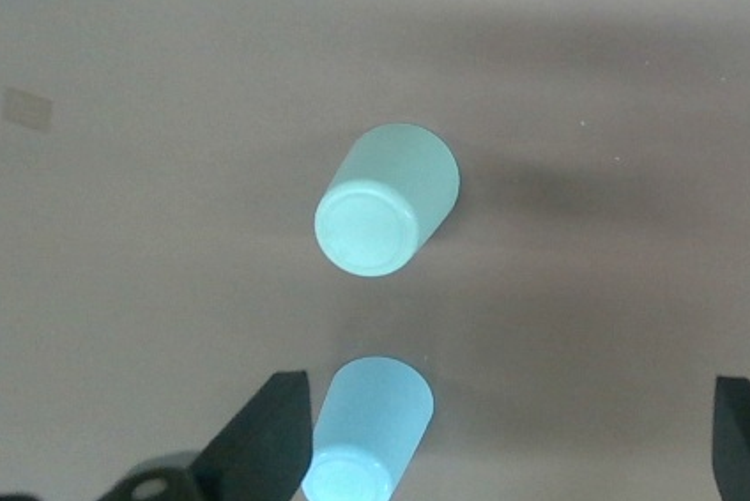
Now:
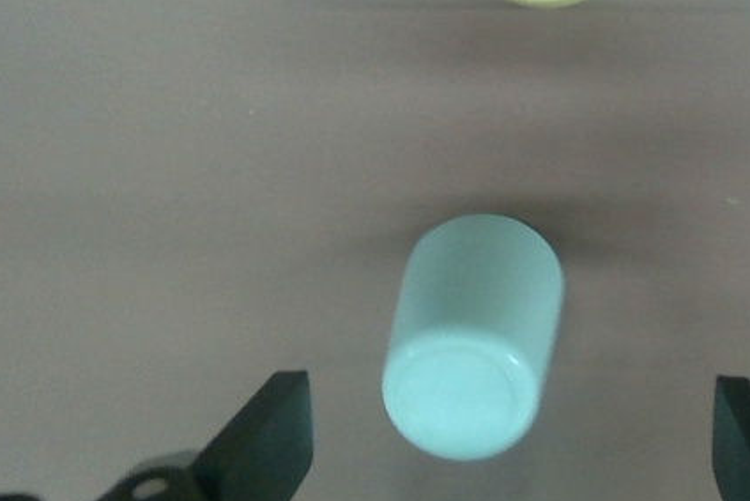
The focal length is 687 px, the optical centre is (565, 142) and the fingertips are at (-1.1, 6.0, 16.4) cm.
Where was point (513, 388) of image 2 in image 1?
[403, 230]
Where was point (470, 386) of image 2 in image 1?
[376, 223]
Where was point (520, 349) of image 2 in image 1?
[413, 207]
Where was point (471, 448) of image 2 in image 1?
[373, 270]
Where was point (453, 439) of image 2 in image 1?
[360, 262]
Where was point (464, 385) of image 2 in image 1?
[369, 223]
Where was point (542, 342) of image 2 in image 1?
[437, 212]
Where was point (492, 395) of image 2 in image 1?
[389, 233]
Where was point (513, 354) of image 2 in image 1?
[408, 210]
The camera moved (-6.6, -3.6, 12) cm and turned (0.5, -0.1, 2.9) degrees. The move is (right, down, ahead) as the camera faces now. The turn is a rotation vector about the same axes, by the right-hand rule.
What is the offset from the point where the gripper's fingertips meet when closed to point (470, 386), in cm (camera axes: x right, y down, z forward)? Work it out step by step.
Same point in image 1: (376, 223)
Lens distortion: small
With the camera's turn undone = (376, 223) rotated by (-0.5, 0.1, -2.9) degrees = (382, 238)
Shift in y = 238 − 386 = -148 px
Pixels from centre = 238 − 142 = 96 px
Depth = (focal length × move down − pixels from centre × move ahead) ÷ shift = (687 × (-3.6) − 96 × 12) ÷ (-148) = (-2473.2 − 1152) ÷ (-148) = -3625.2 ÷ (-148) = 24.5 cm
Right of the camera = (x − centre x) × depth ÷ focal length = (470 − 565) × 24.5 ÷ 687 = -3.4 cm
Down from the camera = (y − centre y) × depth ÷ focal length = (386 − 142) × 24.5 ÷ 687 = 8.7 cm
Offset = (right, down, depth) − fingertips = (-3.4, 8.7, 24.5) − (-1.1, 6.0, 16.4) = (-2.3, 2.7, 8.1) cm
Between the fingers? no
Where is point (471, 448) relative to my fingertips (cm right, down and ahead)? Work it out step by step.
Same point in image 1: (373, 270)
Lens distortion: small
With the camera's turn undone = (373, 270) rotated by (-0.5, 0.1, -2.9) degrees = (381, 286)
Shift in y = 286 − 448 = -162 px
Pixels from centre = 286 − 142 = 144 px
Depth = (focal length × move down − pixels from centre × move ahead) ÷ shift = (687 × (-3.6) − 144 × 12) ÷ (-162) = (-2473.2 − 1728) ÷ (-162) = -4201.2 ÷ (-162) = 25.9 cm
Right of the camera = (x − centre x) × depth ÷ focal length = (471 − 565) × 25.9 ÷ 687 = -3.5 cm
Down from the camera = (y − centre y) × depth ÷ focal length = (448 − 142) × 25.9 ÷ 687 = 11.5 cm
Offset = (right, down, depth) − fingertips = (-3.5, 11.5, 25.9) − (-1.1, 6.0, 16.4) = (-2.4, 5.5, 9.5) cm
Between the fingers? no
